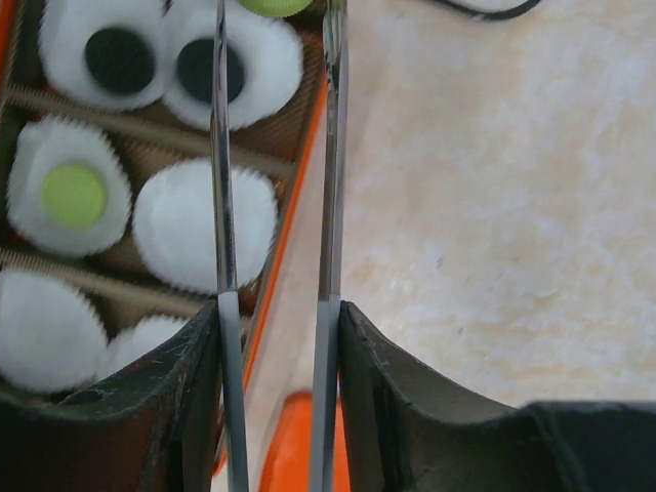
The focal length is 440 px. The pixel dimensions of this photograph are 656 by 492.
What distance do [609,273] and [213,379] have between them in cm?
34.8

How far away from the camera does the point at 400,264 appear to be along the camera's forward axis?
339mm

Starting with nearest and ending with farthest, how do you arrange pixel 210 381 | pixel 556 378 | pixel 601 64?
pixel 210 381
pixel 601 64
pixel 556 378

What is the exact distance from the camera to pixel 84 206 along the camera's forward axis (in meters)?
0.303

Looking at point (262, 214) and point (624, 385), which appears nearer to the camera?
point (262, 214)

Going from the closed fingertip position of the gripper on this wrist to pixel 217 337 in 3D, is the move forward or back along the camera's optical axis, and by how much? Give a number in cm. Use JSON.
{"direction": "back", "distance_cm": 3.5}

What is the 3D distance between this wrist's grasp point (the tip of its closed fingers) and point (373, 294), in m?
0.199

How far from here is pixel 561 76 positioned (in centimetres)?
33.5

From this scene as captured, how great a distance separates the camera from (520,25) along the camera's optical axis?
0.329 meters

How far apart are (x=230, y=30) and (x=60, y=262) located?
0.198m

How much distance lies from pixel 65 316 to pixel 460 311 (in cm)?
29.6

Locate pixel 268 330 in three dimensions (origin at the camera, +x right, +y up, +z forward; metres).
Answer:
(-0.046, -0.065, 0.336)

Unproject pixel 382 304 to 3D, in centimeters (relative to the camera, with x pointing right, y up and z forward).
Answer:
(4.1, -4.5, 34.2)

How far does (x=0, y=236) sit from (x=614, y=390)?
47.2cm

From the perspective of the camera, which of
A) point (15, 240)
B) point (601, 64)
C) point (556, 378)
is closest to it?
point (15, 240)

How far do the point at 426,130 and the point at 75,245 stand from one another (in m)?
0.268

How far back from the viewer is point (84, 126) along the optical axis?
28.2 cm

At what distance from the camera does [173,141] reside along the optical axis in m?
0.279

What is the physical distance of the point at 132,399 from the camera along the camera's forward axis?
68mm

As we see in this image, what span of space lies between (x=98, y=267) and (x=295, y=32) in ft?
0.697

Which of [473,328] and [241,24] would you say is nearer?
[241,24]

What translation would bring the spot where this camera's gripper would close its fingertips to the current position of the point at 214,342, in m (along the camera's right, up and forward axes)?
(-0.013, -0.003, -0.039)

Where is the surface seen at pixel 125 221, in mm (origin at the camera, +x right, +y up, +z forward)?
(-143, 17, 303)

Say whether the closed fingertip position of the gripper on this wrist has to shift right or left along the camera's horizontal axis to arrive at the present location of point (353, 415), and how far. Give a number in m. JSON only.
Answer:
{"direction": "right", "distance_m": 0.021}

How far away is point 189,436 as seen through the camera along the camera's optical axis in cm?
7.8

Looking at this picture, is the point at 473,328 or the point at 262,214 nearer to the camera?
the point at 262,214

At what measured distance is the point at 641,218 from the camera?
35.1cm
